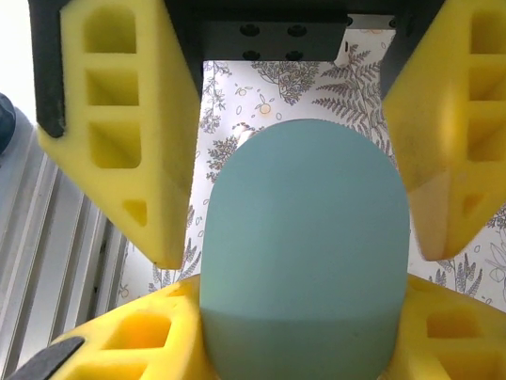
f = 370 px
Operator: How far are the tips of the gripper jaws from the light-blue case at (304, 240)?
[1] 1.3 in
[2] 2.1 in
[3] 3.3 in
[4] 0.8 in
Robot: 1
